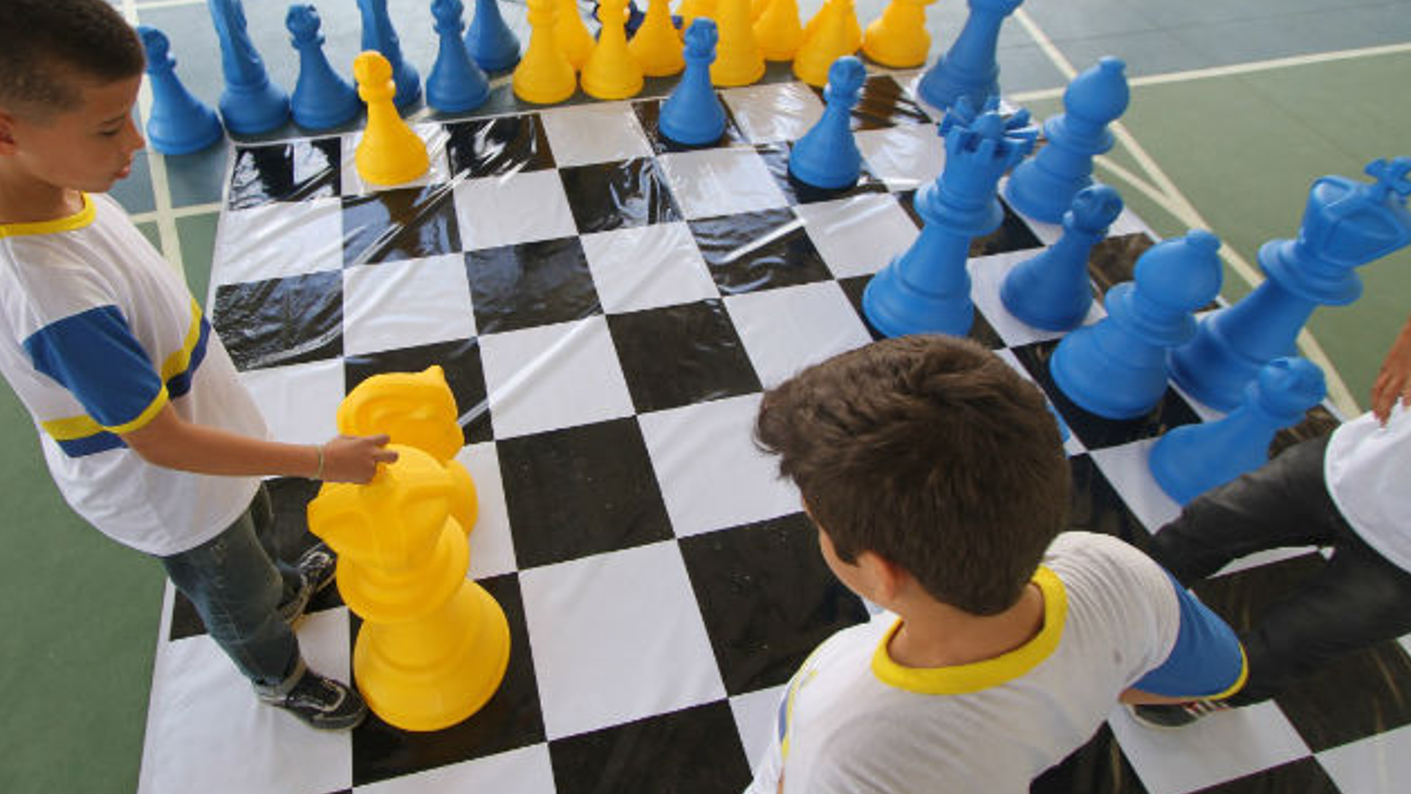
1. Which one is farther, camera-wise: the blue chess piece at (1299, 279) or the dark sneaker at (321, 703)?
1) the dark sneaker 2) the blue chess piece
2
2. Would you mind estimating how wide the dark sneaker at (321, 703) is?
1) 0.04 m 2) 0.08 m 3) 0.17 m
2
